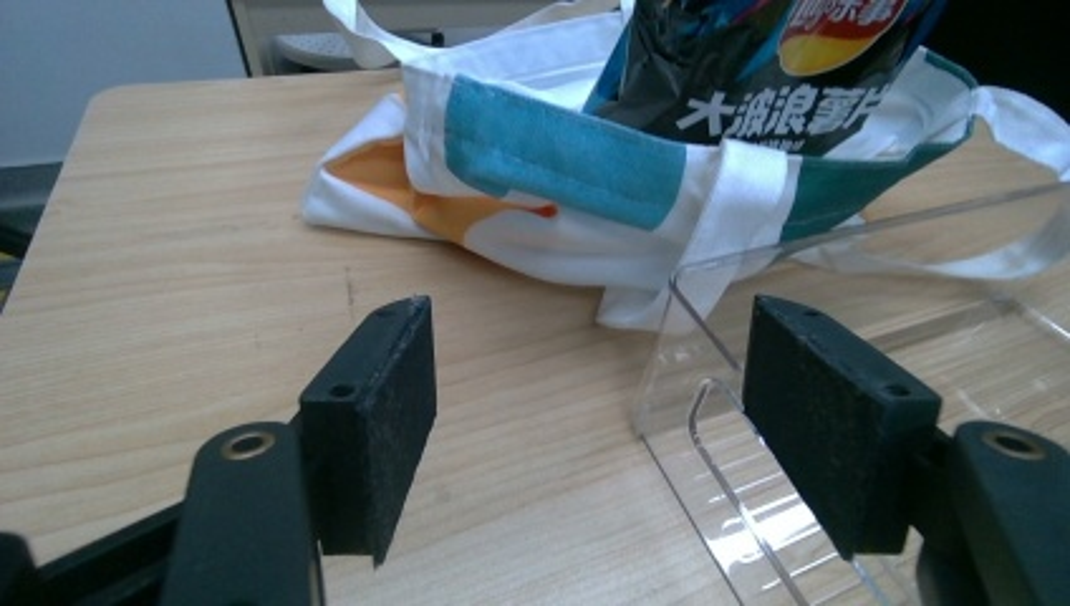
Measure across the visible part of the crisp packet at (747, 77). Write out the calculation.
True span ≈ 13.4 cm
Edge pixels: (601, 77), (894, 77)
Span in pixels = 894 - 601 = 293 px
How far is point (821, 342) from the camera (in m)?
0.09
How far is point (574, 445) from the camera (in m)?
0.22
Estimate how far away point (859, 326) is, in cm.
28.5
